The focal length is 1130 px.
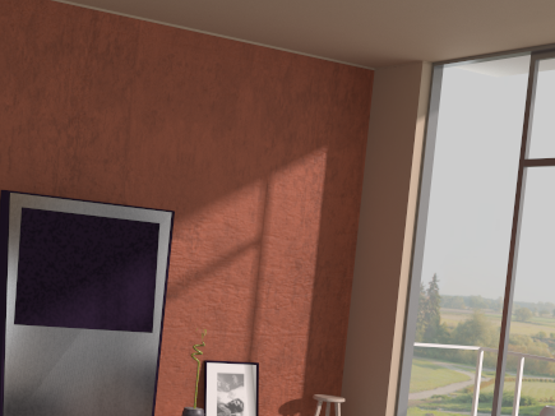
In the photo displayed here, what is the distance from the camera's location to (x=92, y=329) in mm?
7227

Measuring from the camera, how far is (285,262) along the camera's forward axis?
28.0ft

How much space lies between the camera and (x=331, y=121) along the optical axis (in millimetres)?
8764

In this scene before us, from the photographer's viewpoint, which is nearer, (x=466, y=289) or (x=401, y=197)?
(x=401, y=197)

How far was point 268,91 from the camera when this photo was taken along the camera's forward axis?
8457 mm

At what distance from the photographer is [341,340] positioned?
29.0 ft

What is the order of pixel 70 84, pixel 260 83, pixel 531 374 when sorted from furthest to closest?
pixel 531 374
pixel 260 83
pixel 70 84

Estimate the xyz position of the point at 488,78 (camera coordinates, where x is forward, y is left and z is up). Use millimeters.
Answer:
(25281, -4578, 2794)

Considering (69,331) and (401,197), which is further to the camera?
(401,197)

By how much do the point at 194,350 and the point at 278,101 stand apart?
195 centimetres

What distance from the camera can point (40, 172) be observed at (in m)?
7.50

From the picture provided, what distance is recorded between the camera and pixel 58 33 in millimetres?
7570

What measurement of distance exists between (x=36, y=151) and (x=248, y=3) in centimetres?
169

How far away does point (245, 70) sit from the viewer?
27.4 ft

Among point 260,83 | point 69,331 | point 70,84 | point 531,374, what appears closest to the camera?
point 69,331

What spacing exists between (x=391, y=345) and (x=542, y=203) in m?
17.3

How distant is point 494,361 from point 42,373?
19020mm

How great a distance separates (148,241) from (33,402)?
1.30 meters

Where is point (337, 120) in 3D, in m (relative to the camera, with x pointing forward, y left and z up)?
(8.79, -0.46, 0.66)

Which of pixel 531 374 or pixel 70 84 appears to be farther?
pixel 531 374

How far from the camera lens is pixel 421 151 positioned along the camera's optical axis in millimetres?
8494

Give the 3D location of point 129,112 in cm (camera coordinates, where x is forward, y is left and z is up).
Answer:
(785, 102, 65)

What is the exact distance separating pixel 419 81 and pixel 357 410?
8.26 ft
